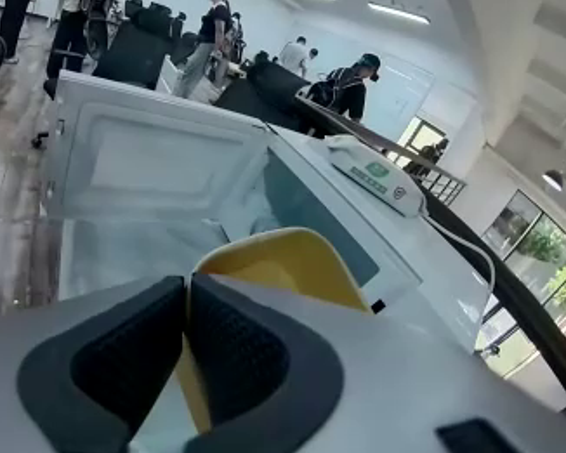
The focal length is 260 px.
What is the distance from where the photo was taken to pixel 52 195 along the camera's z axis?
11.56 inches

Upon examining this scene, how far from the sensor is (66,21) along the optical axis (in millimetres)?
1349

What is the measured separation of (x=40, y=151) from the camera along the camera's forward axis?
1.164m

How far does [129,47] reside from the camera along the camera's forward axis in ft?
4.272

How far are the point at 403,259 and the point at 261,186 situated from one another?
0.326 meters

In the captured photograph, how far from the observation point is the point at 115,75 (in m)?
1.312

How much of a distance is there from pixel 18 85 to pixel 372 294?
2871 mm

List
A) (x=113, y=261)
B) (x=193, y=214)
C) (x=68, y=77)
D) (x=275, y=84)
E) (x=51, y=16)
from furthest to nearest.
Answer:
(x=51, y=16) → (x=275, y=84) → (x=193, y=214) → (x=113, y=261) → (x=68, y=77)

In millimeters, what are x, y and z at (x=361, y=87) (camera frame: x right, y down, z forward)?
(748, -1137, 2145)

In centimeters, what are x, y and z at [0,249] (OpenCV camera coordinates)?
(-117.5, 20.6, 75.4)

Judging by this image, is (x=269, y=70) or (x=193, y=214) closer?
(x=193, y=214)

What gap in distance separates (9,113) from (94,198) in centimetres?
196.6

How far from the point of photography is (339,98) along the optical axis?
2.105 metres

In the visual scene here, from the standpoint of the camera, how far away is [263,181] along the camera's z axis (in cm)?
56.2

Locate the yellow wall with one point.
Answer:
(290,266)

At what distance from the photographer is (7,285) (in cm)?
71.8

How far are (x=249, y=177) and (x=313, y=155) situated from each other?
144 millimetres

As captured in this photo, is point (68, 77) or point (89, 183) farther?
point (89, 183)
